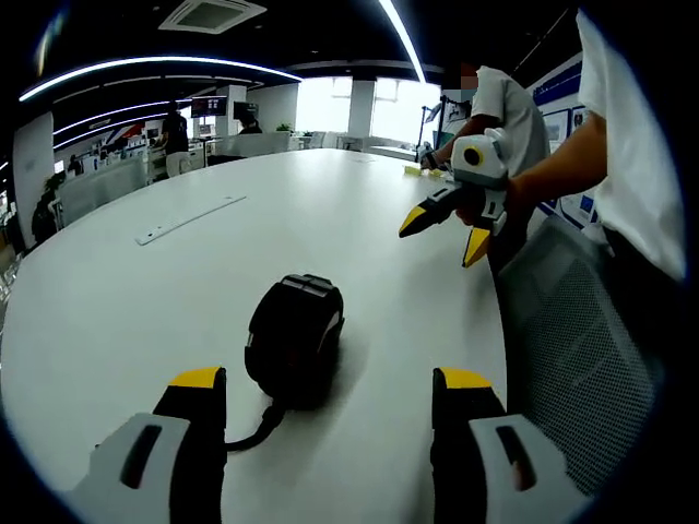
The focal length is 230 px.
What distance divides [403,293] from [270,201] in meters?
0.39

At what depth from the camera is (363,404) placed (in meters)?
0.15

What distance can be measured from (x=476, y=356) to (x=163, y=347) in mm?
313

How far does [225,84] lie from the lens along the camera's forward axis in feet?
14.65

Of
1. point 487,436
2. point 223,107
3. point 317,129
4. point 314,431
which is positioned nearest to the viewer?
point 487,436

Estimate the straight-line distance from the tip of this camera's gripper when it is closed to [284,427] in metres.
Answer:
0.07

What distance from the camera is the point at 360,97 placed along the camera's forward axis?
4532 millimetres

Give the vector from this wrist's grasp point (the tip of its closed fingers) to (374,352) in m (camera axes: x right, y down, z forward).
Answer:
(0.027, 0.019, 0.084)

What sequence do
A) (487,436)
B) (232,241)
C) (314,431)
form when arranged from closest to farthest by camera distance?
1. (487,436)
2. (314,431)
3. (232,241)

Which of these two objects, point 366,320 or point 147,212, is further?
point 147,212

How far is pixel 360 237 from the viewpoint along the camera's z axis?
39.2 centimetres

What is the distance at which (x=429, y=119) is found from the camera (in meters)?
2.29

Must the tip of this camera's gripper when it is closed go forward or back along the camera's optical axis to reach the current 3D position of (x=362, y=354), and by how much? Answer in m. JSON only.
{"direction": "forward", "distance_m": 0.081}

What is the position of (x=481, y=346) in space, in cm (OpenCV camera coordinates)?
(15.3, 8.7, 20.8)

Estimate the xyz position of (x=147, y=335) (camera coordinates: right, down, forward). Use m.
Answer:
(-0.200, 0.071, 0.169)

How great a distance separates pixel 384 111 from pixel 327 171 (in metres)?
5.01

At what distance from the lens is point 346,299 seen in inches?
10.10

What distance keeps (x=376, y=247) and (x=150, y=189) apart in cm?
89.1

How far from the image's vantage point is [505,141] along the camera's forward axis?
20.5cm

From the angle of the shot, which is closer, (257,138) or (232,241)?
(232,241)

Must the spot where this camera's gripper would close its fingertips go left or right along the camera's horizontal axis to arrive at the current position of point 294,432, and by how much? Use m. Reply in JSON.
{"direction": "left", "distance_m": 0.036}

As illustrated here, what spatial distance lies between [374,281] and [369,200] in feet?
1.18

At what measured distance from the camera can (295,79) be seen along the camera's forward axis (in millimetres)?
4773

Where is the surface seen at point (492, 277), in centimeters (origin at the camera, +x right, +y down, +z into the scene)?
(25.2, 1.8, 32.7)

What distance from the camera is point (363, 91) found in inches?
174.38

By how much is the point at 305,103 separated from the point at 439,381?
6842 mm

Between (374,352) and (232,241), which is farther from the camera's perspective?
(232,241)
